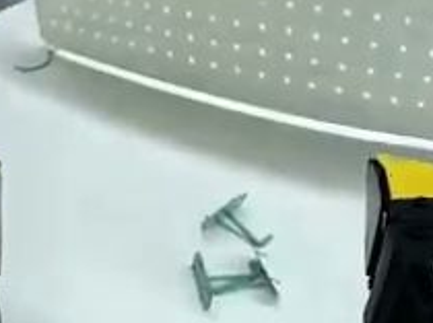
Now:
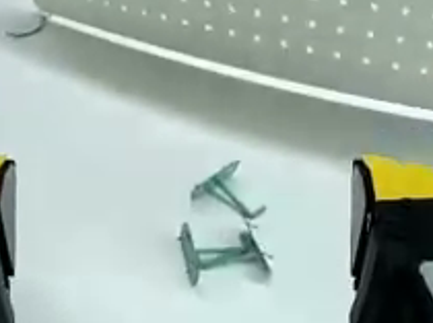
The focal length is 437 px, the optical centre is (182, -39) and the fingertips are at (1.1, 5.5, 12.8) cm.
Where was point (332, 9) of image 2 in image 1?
[334, 47]
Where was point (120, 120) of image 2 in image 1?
[128, 154]
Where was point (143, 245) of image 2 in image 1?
[153, 274]
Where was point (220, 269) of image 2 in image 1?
[230, 294]
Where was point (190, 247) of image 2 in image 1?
[203, 275]
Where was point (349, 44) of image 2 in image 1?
[350, 79]
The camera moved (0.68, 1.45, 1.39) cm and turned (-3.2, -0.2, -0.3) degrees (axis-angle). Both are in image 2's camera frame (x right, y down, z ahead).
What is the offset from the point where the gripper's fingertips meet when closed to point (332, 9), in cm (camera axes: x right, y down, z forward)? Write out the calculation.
Same point in image 1: (334, 47)
Lens distortion: too large to triangulate
Depth by eye ≈ 34.1 cm
Right of the camera ≈ 12.3 cm
Down from the camera ≈ 3.9 cm
Offset = (right, down, depth) - fingertips = (12.3, 3.9, 34.1) - (1.1, 5.5, 12.8) = (11.2, -1.6, 21.3) cm
Would closing now pinch that exact spot? no
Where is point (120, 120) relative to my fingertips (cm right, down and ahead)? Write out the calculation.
Same point in image 1: (128, 154)
Lens distortion: too large to triangulate
Depth by eye ≈ 36.7 cm
Right of the camera ≈ -5.5 cm
Down from the camera ≈ 14.2 cm
Offset = (right, down, depth) - fingertips = (-5.5, 14.2, 36.7) - (1.1, 5.5, 12.8) = (-6.6, 8.7, 23.9) cm
Would closing now pinch that exact spot? no
